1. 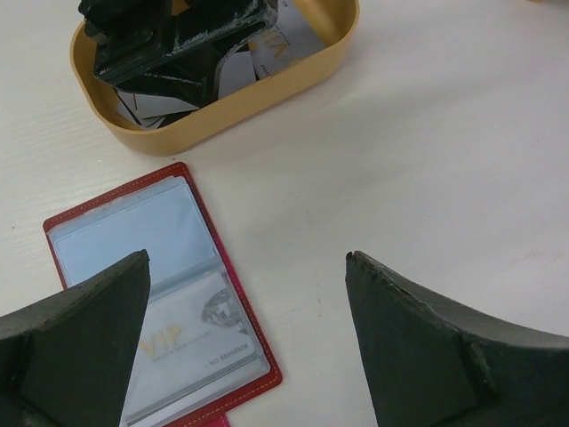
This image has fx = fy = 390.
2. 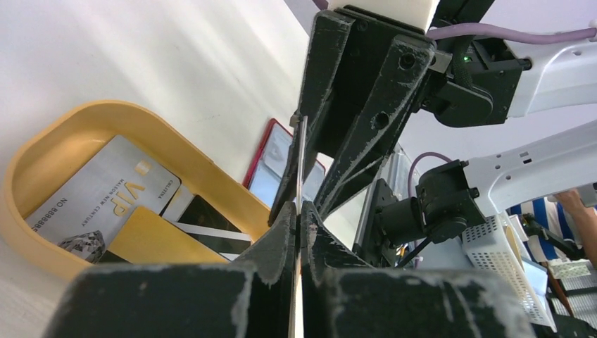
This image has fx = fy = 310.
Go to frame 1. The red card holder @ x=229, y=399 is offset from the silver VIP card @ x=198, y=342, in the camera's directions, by 19 mm right, 32 mm down and 7 mm back.
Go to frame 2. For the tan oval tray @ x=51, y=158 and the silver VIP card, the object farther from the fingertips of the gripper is the tan oval tray.
